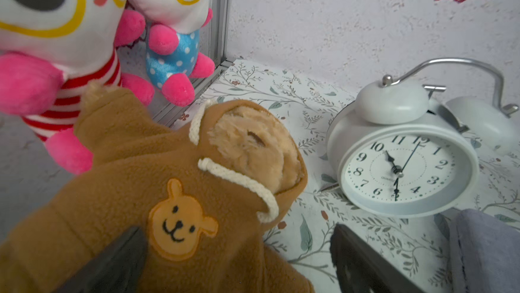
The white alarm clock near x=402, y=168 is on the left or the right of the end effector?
Right
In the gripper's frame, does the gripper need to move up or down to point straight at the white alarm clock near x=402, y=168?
Down
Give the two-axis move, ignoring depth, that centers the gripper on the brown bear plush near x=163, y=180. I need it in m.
Left: 0.045 metres; up: 0.011 metres
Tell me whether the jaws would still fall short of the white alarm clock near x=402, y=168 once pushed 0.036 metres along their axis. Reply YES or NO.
YES
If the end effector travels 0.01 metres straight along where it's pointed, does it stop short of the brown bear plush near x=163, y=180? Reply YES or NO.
YES
